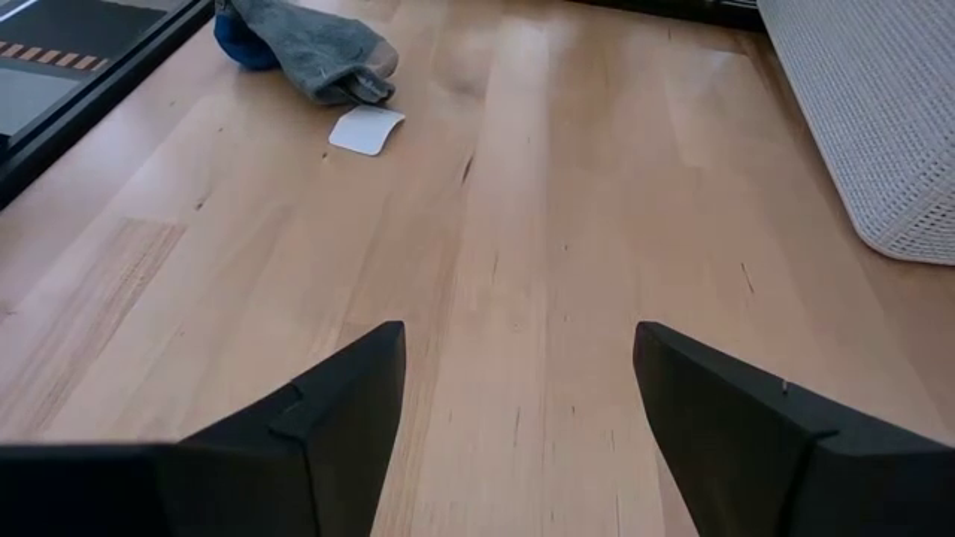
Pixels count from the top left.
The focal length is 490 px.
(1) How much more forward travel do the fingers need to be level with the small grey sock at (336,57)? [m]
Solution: 0.255 m
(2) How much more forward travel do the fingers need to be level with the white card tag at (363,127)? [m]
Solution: 0.243 m
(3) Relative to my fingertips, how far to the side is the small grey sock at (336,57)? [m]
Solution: left 0.105 m
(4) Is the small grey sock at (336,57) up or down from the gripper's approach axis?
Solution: up
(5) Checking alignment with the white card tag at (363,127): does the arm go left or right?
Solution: left
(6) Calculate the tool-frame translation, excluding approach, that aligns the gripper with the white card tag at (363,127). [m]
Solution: left 0.088 m, up 0.032 m
